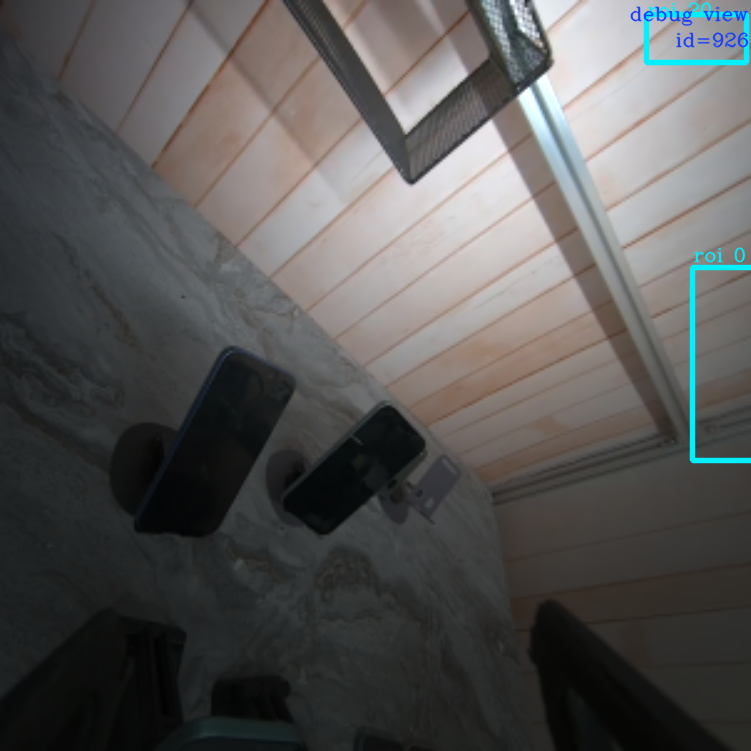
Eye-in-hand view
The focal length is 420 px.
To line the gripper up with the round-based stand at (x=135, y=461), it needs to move 6 in left.
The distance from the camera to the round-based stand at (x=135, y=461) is 14 in.
